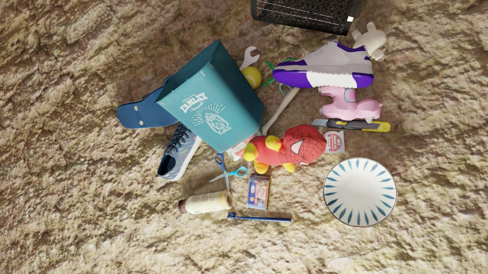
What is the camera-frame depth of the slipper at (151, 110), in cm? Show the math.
Edge pixels: (116, 109), (163, 88)
Physical span across the view ≈ 15.9 cm
Span in the image = sqrt((163 - 116)^2 + (109 - 88)^2) = 51 px
Focal length ≈ 350 px
Distance = focal length * physical span / span in the image = 350 * 15.9 / 51 = 109.1 cm
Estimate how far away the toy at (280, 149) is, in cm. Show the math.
Edge pixels: (245, 159), (325, 138)
Physical span across the view ≈ 22.1 cm
Span in the image = sqrt((325 - 245)^2 + (159 - 138)^2) = 83 px
Distance = focal length * physical span / span in the image = 350 * 22.1 / 83 = 93.2 cm
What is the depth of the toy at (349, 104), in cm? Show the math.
Edge pixels: (319, 109), (379, 116)
Physical span across the view ≈ 15.7 cm
Span in the image = sqrt((379 - 319)^2 + (116 - 109)^2) = 60 px
Distance = focal length * physical span / span in the image = 350 * 15.7 / 60 = 91.6 cm
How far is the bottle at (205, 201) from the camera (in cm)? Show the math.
Edge pixels: (178, 206), (232, 199)
Physical span across the view ≈ 16.3 cm
Span in the image = sqrt((232 - 178)^2 + (206 - 199)^2) = 54 px
Distance = focal length * physical span / span in the image = 350 * 16.3 / 54 = 105.6 cm
